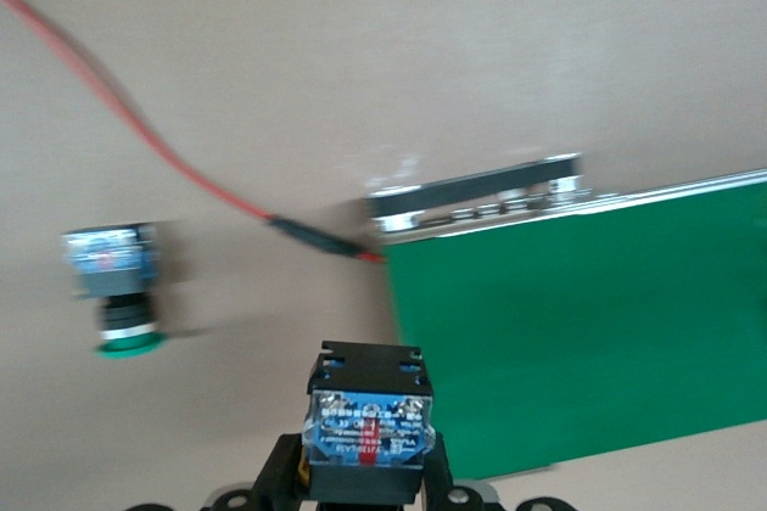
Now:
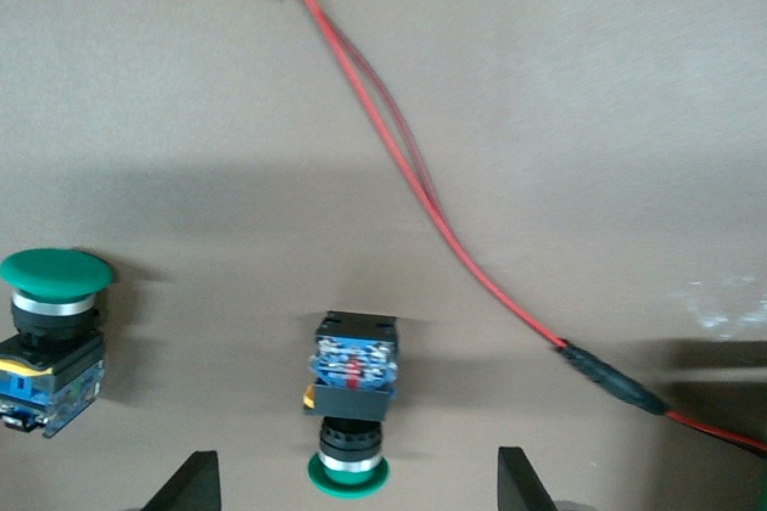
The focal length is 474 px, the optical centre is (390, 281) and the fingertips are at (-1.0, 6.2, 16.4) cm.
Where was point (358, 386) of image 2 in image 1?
[112, 267]
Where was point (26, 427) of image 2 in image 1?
out of view
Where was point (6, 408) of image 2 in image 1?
out of view
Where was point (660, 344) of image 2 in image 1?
[344, 205]
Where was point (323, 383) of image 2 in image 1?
[85, 271]
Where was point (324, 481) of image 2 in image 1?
[112, 348]
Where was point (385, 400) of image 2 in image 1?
[138, 275]
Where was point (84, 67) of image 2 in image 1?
out of view
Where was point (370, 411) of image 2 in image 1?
[129, 285]
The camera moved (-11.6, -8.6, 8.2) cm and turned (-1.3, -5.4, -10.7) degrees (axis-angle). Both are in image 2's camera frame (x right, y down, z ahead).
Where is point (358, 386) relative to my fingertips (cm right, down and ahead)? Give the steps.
Match in image 1: (112, 267)
Lens distortion: small
Without the rotation = (112, 267) rotated by (1.3, 5.4, 10.7) degrees = (176, 212)
Parallax in x = 176 - 358 = -182 px
Pixels from centre = 176 - 390 = -214 px
Depth = (focal length * move right - pixels from centre * move ahead) / parallax = (474 * (-11.6) - (-214) * 8.2) / (-182) = (-5498.4 - (-1754.8)) / (-182) = -3743.6 / (-182) = 20.6 cm
Right of the camera = (x - centre x) * depth / focal length = (358 - 390) * 20.6 / 474 = -1.4 cm
Down from the camera = (y - centre y) * depth / focal length = (386 - 281) * 20.6 / 474 = 4.6 cm
Offset = (right, down, depth) - fingertips = (-1.4, 4.6, 20.6) - (-1.0, 6.2, 16.4) = (-0.4, -1.6, 4.2) cm
Would the fingertips close on that exact spot? no
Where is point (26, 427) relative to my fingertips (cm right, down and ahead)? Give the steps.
Match in image 1: out of view, so can't triangulate
Estimated depth ~ 21.0 cm
Right of the camera ~ -16.4 cm
Down from the camera ~ 6.6 cm
Offset = (right, down, depth) - fingertips = (-16.4, 6.6, 21.0) - (-1.0, 6.2, 16.4) = (-15.4, 0.4, 4.6) cm
Would the fingertips close on that exact spot? no
